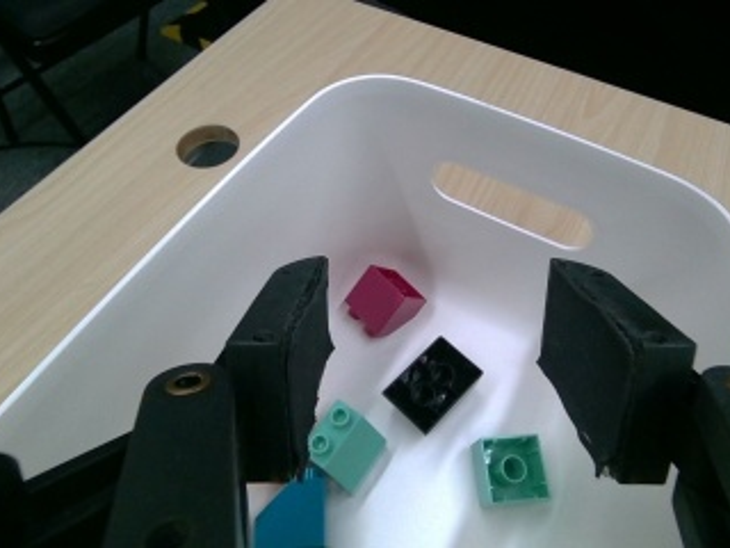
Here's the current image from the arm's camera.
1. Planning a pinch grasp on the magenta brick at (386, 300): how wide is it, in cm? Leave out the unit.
3.7
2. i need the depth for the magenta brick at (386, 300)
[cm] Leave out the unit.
29.1
